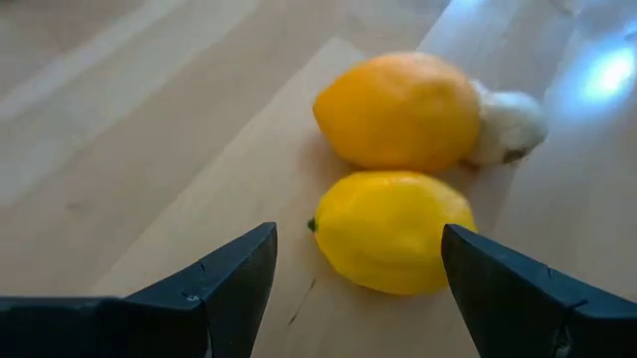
Q: Which is at less depth: the orange fruit at pixel x=399, y=109 or the surface at x=318, y=35?
A: the orange fruit at pixel x=399, y=109
Q: Give me the depth of the yellow lemon at pixel x=392, y=229.
A: approx. 11.5 cm
Q: Please identify which of the surface at x=519, y=333 and the surface at x=105, y=242 is nearest the camera.
A: the surface at x=519, y=333
Q: What's the depth to the surface at x=546, y=207?
A: approx. 18.9 cm
Q: Distance of the surface at x=597, y=260 from the lens?
A: approx. 18.3 cm
